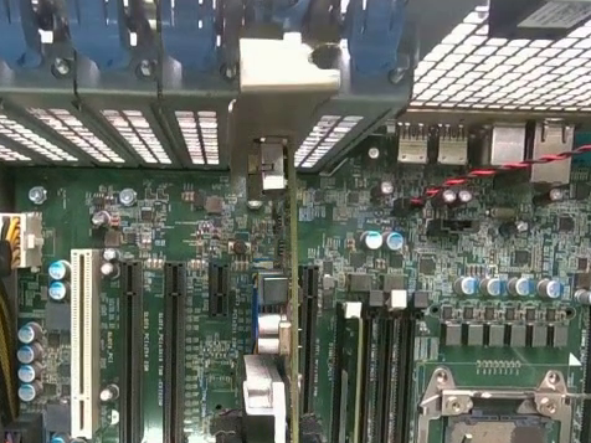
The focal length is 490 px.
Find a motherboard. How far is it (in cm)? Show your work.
Position in the image: (450, 299)
Edges: (19, 303), (588, 333)
Span in pixels = √((588 - 19)² + (333 - 303)²) = 570 px
Real span ≈ 27.6 cm
Depth = focal length × real span / span in pixels = 490 × 27.6 / 570 = 23.7 cm
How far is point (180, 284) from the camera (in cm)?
22.6
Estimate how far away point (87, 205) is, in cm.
22.8
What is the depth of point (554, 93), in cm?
17.2
